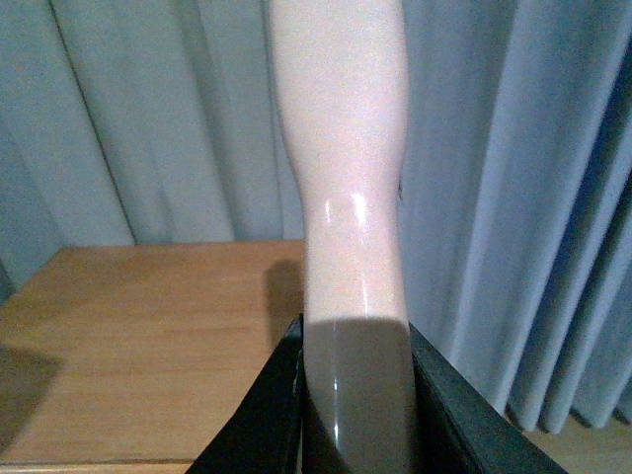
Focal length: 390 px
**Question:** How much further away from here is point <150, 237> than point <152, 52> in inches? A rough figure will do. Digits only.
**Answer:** 7

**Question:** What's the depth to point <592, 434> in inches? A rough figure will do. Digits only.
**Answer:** 36

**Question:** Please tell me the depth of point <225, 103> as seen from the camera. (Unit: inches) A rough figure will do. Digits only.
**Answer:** 23

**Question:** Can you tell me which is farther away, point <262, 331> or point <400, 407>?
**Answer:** point <262, 331>

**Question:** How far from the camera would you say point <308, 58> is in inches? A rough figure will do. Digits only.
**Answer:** 4

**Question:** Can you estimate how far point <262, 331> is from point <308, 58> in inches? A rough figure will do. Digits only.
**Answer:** 17

